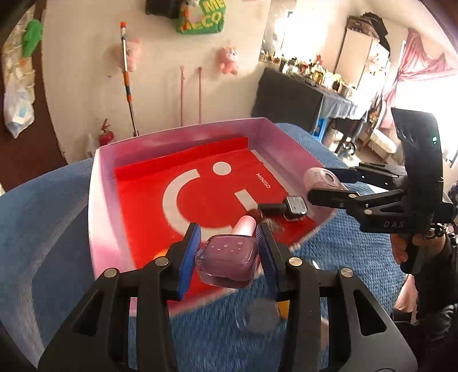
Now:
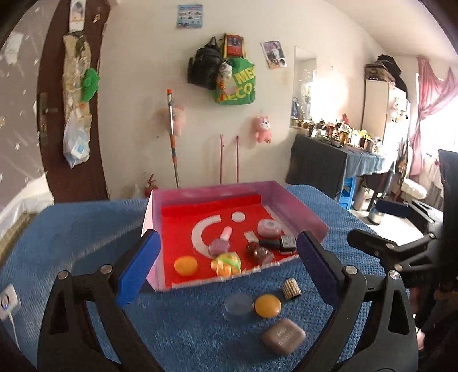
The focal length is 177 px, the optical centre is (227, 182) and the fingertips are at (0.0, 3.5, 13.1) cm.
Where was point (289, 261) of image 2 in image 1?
[307, 237]
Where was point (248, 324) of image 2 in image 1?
[271, 330]
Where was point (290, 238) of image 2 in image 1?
[298, 199]
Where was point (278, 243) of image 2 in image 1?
[284, 207]
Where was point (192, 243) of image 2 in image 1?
[165, 216]
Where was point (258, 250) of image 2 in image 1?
[265, 223]
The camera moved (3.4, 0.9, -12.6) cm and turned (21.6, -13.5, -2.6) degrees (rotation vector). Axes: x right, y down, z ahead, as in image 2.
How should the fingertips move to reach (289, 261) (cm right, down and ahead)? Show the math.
Same point in image 1: (307, 237)
Lens distortion: large, but it mostly cancels out here
Without the rotation = (307, 237) rotated by (-21.6, 13.5, 2.6) degrees = (390, 352)
Shift in x = 390 − 289 = 101 px
Pixels from centre = 390 − 227 = 163 px
Depth = (focal length × move right − pixels from centre × move ahead) / shift = (177 × 3.4 − 163 × (-12.6)) / 101 = (601.8 − (-2053.8)) / 101 = 2655.6 / 101 = 26.3 cm
Right of the camera ≈ 10.5 cm
Down from the camera ≈ 13.3 cm
From the fingertips = (right, down, depth) − fingertips = (10.5, 13.3, 26.3) − (0.0, 3.5, 13.1) = (10.5, 9.8, 13.2) cm
Between the fingers? no
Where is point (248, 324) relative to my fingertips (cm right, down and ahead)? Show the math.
Same point in image 1: (271, 330)
Lens distortion: too large to triangulate
Depth ≈ 18.2 cm
Right of the camera ≈ 2.9 cm
Down from the camera ≈ 19.4 cm
From the fingertips = (right, down, depth) − fingertips = (2.9, 19.4, 18.2) − (0.0, 3.5, 13.1) = (2.9, 15.9, 5.1) cm
Between the fingers? no
